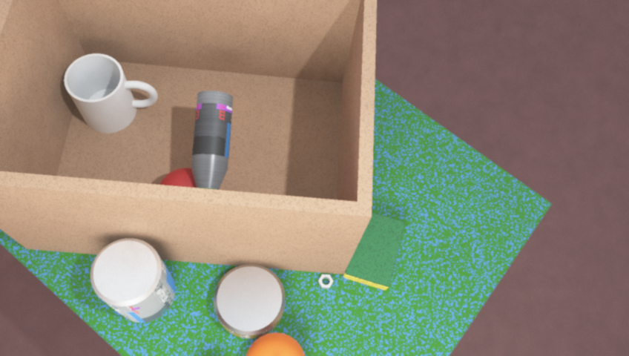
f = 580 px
(1) Distance from camera to the bottle at (211, 139): does it exceed 11 inches? Write 1 for yes and 0 for no.
Solution: 1
(2) How far back from the lens is the point at (97, 177)?
Solution: 30.3 inches
(3) Guess how far the point at (380, 191) is from the lens.
Solution: 31.3 inches
(4) As seen in the photo, which lies farther from the camera: the sponge at (376, 252) or the can at (133, 280)?
Solution: The sponge
(5) What distance separates the point at (604, 229) from the camera?
Solution: 64.3 inches
